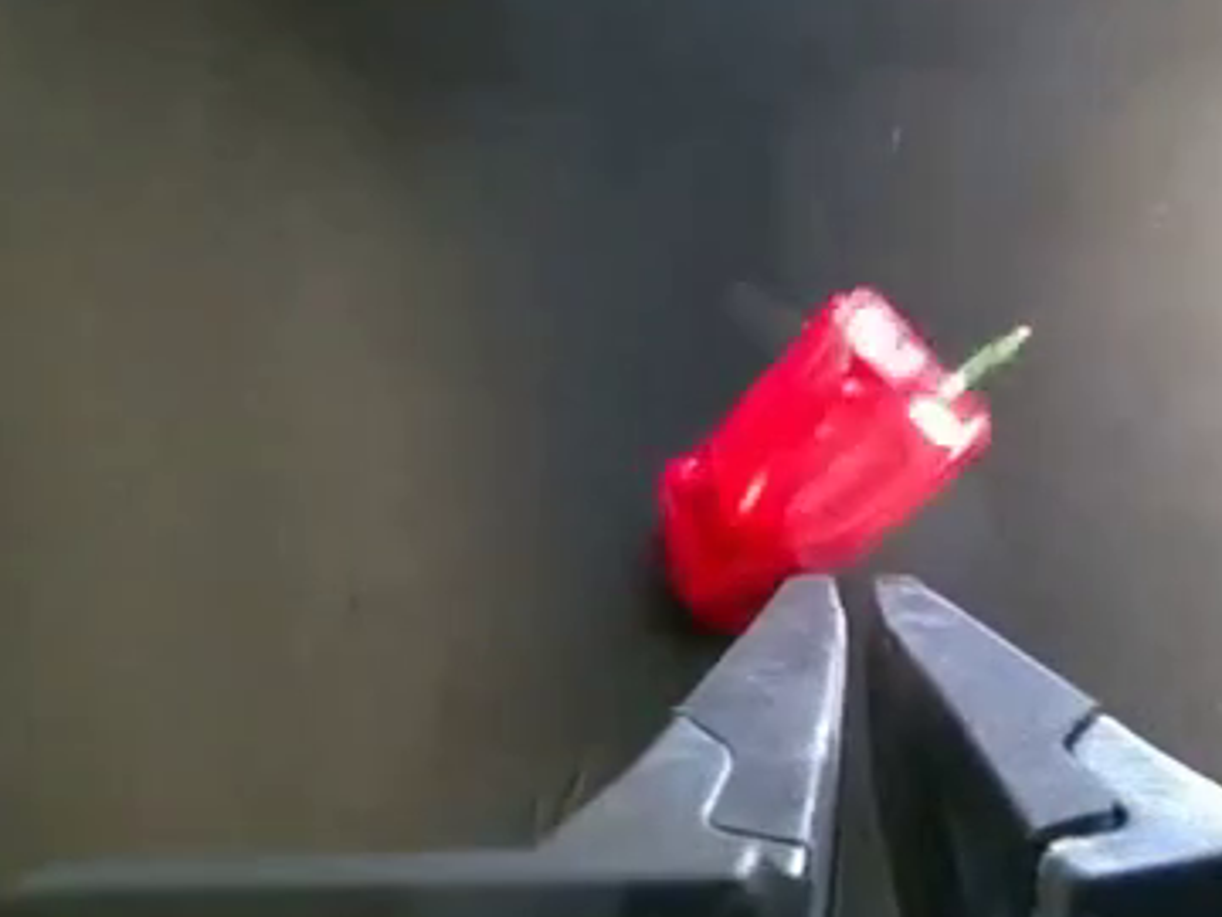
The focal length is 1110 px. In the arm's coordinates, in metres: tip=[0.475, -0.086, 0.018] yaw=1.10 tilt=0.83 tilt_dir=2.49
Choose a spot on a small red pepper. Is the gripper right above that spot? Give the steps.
Small red pepper: at (826, 460)
Going straight down, the gripper lands at: (826, 666)
Gap right in the picture ~ -0.006 m
Gap up in the picture ~ 0.015 m
Picture right, in the arm's axes = (cos(yaw), sin(yaw)) = (cos(1.10), sin(1.10)) = (0.454, 0.891)
Picture up, in the arm's axes = (-sin(yaw), cos(yaw)) = (-0.891, 0.454)
Move = gap right * picture right + gap up * picture up = -0.006 * (0.454, 0.891) + 0.015 * (-0.891, 0.454) = (-0.016, 0.001) m
Target = tip + move = (0.475, -0.086) + (-0.016, 0.001) = (0.459, -0.085) m
Distance to move = sqrt((-0.016)**2 + 0.001**2) = 0.016 m
Lined up (within 0.02 m)? 0.016 < 0.02, so yes
